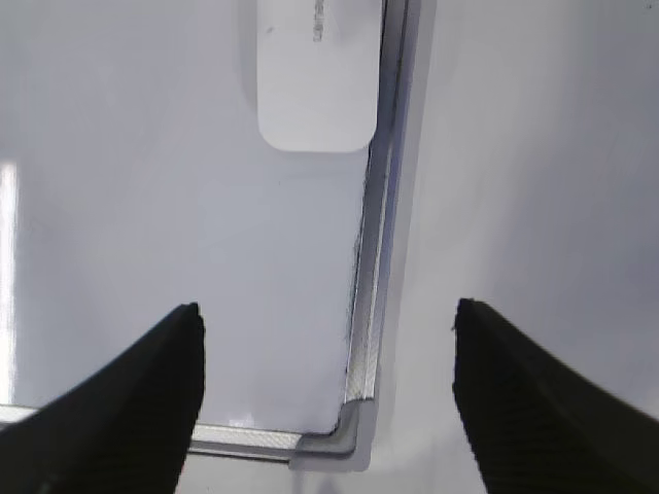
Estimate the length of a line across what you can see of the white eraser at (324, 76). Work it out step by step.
Real size ≈ 6.4 cm
Edges: (257, 76), (378, 76)
Apparent size = 378 - 257 = 121 px
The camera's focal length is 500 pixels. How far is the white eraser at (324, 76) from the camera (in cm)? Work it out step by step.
Distance = focal length · real size / apparent size = 500 · 6.4 / 121 = 26.4 cm
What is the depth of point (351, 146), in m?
0.275
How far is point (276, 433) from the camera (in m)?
0.316
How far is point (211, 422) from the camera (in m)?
0.320
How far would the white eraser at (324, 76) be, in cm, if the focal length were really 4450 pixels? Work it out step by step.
Distance = focal length · real size / apparent size = 4450 · 6.4 / 121 = 235.4 cm
